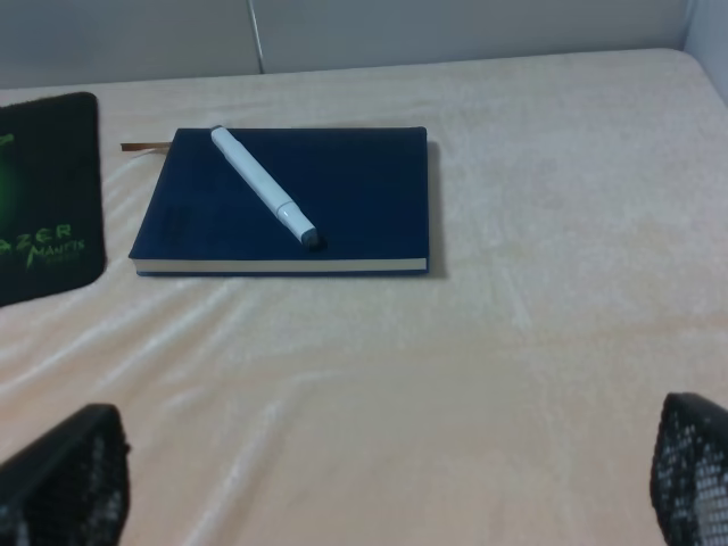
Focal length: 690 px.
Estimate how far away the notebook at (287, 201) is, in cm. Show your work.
Real size: about 20.8 cm
Opposite edges: (150, 202), (426, 201)
Apparent size = sqrt((426 - 150)^2 + (202 - 201)^2) = 276 px
Depth = focal length * real size / apparent size = 690 * 20.8 / 276 = 52.0 cm
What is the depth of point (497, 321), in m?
0.456
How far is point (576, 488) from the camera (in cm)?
37.5
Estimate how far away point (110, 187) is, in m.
0.569
